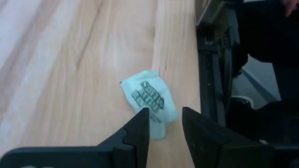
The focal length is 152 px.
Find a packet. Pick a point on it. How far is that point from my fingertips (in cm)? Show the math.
Where the fingertips would meet: pixel (164, 111), depth ~ 11.0 cm
Packet: pixel (152, 103), depth ~ 11.6 cm
Ahead = object depth - fingertip depth = 11.6 - 11.0 = 0.6 cm
Right of the fingertips ~ -0.9 cm
Down from the fingertips ~ -0.5 cm
Distance = sqrt(ahead**2 + right**2 + down**2) = sqrt(0.6**2 + (-0.9)**2 + (-0.5)**2) = 1.2 cm
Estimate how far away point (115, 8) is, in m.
0.169
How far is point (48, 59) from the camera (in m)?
0.139
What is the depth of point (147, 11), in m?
0.168
